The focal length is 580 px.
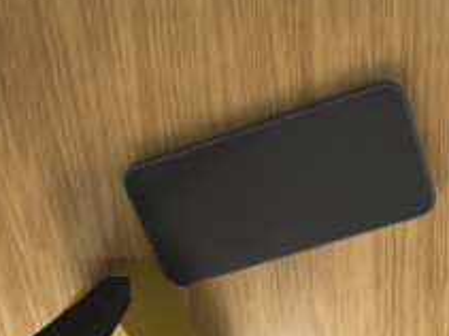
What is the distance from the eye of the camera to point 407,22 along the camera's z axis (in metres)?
0.250

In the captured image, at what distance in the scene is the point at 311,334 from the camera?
30.6 centimetres

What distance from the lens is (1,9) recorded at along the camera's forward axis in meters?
0.285

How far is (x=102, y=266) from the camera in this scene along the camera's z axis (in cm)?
31.7

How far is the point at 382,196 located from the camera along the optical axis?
0.267 meters
